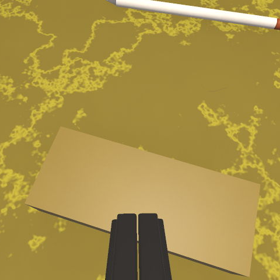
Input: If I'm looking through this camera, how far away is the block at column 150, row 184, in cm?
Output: Its depth is about 12.4 cm.
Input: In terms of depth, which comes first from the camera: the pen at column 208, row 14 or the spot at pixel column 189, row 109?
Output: The spot at pixel column 189, row 109, it seems.
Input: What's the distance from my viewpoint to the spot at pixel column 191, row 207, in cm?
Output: Approximately 12.1 cm.
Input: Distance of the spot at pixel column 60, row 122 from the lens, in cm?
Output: Depth: 15.9 cm.
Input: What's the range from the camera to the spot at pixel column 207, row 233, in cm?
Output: Around 11.6 cm.
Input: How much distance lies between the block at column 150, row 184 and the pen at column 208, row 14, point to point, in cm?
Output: Estimated: 13.6 cm.
